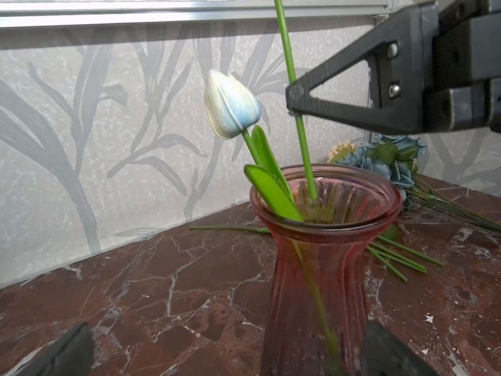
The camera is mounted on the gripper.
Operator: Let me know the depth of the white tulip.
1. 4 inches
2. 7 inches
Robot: 2
